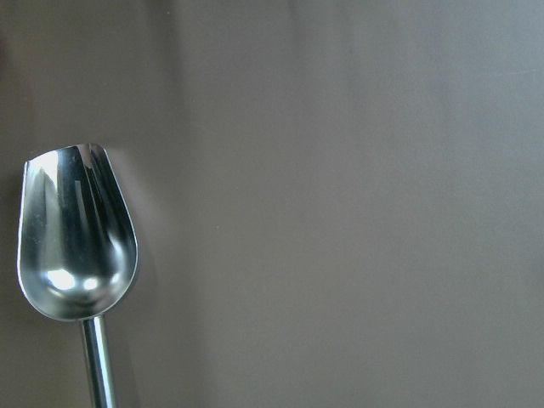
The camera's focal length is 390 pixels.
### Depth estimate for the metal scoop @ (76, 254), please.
12.9 inches.

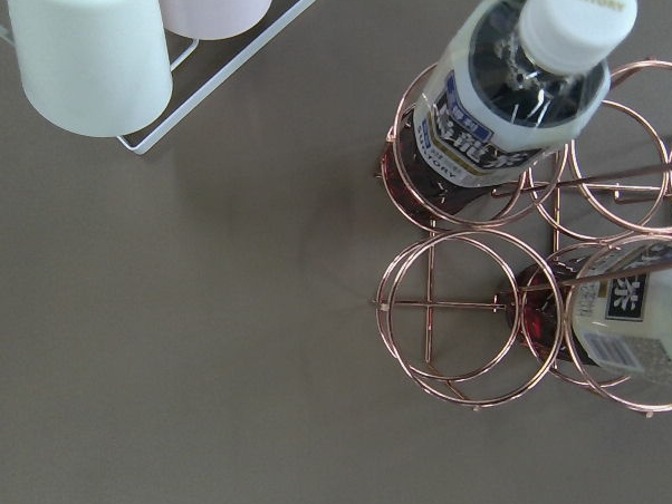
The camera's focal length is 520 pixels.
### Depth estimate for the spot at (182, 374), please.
13.9 inches.

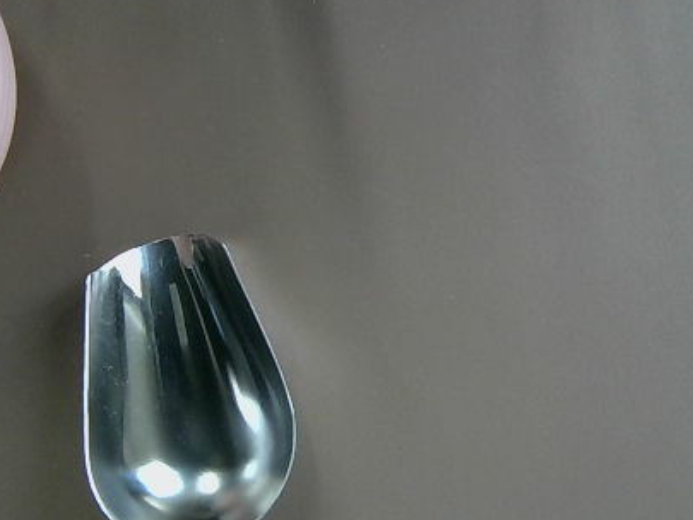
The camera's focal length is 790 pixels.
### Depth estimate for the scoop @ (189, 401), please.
15.0 inches.

